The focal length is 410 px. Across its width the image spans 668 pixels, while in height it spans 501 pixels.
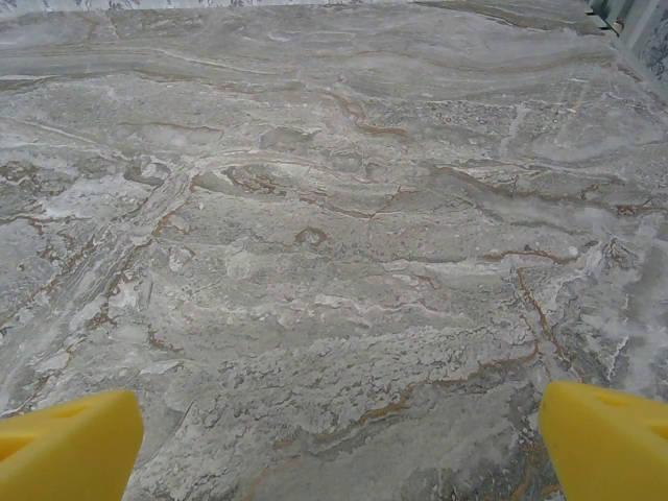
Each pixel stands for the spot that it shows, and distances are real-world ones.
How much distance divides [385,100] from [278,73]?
8.2 centimetres

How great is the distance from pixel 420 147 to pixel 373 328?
120 mm

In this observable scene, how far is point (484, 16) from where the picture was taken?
0.346m

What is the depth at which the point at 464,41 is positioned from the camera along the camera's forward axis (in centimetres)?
31.6

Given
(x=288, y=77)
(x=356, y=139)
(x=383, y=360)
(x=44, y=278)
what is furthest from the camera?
(x=288, y=77)

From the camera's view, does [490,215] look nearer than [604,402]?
No

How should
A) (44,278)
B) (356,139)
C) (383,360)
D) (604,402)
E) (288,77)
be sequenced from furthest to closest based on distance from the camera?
(288,77)
(356,139)
(44,278)
(383,360)
(604,402)

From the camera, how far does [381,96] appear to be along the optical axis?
0.270 metres

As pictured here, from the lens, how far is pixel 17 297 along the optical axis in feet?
0.582

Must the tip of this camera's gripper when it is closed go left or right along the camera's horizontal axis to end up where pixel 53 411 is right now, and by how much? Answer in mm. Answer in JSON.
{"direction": "left", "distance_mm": 57}

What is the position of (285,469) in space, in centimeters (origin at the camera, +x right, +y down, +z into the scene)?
(-1.7, 7.4, 13.6)

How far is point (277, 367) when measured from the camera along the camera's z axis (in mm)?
157

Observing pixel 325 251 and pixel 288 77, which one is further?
pixel 288 77

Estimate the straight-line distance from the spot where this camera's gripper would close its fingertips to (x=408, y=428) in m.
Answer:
0.062

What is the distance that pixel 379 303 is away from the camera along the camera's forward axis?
174 millimetres

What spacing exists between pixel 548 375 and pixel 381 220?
0.098 meters

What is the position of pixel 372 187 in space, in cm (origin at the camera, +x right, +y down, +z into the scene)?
(1.9, -3.3, 21.7)

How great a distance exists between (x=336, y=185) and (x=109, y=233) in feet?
0.383

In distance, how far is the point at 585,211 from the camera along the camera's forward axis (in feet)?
0.675

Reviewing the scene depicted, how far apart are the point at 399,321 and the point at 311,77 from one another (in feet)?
0.639

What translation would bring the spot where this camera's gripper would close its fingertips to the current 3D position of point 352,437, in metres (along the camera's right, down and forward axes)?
(0.005, 0.030, 0.048)

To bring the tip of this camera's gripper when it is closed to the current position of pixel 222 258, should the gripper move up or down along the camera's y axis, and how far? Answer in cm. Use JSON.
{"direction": "up", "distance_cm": 3.2}

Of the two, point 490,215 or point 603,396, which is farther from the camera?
point 490,215

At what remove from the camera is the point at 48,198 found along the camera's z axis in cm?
21.4

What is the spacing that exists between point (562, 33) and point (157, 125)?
1.037 feet

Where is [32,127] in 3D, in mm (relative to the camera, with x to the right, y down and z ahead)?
(-189, -76, 252)

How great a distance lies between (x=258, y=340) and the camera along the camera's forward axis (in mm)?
164
